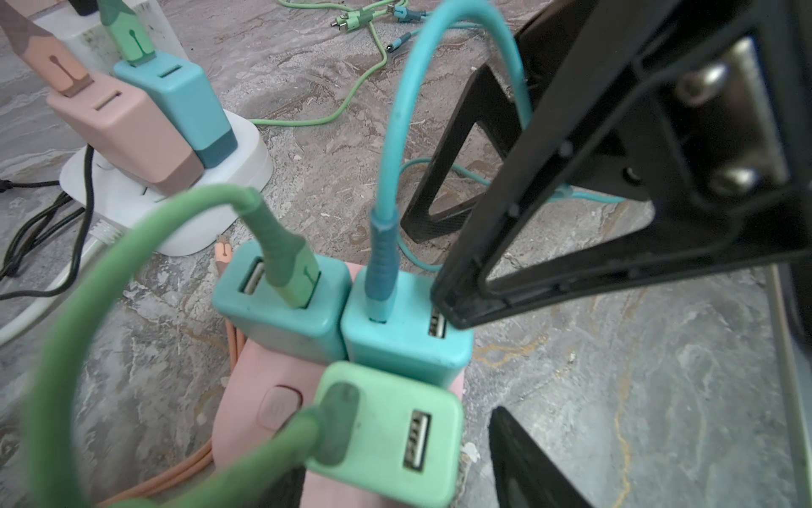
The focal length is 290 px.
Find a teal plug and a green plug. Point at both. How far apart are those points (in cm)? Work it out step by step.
Teal plug: at (415, 346), depth ≈ 8.2 cm
Green plug: at (119, 20), depth ≈ 12.9 cm
Offset in the image plane ≈ 18.2 cm
Depth offset = 12.9 − 8.2 = 4.7 cm
Total distance = √(offset in the image plane² + depth offset²) = √(18.2² + 4.7²) = 18.8 cm
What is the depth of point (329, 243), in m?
0.19
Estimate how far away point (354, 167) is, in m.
0.22
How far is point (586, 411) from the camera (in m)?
0.15
